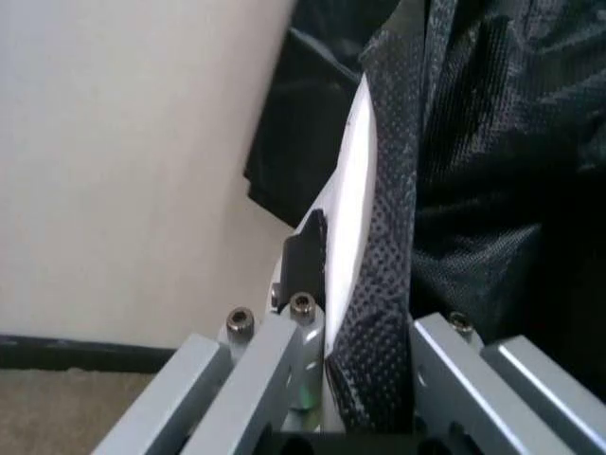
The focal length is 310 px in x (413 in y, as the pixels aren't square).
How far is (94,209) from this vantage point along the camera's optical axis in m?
0.387

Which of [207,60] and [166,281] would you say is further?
[166,281]

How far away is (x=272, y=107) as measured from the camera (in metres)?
0.324

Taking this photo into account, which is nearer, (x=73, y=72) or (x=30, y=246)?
(x=73, y=72)

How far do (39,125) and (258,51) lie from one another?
24.5cm

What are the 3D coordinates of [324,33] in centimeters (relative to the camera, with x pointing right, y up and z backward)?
(2.3, 14.5, -30.0)

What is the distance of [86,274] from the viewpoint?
426 millimetres

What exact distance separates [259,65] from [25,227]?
0.326m

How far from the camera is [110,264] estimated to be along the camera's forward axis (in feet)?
1.410

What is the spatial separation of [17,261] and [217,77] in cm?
31.8

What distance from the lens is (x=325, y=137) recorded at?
324 millimetres

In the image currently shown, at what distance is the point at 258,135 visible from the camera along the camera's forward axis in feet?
1.116

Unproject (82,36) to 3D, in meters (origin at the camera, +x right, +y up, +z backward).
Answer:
(-0.216, 0.145, -0.300)

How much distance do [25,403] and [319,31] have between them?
0.558 meters

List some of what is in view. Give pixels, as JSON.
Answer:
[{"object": "bag", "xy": [492, 190]}]

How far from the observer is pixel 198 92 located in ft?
1.152

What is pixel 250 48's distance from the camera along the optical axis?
34.2 cm

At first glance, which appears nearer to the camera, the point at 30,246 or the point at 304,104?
the point at 304,104
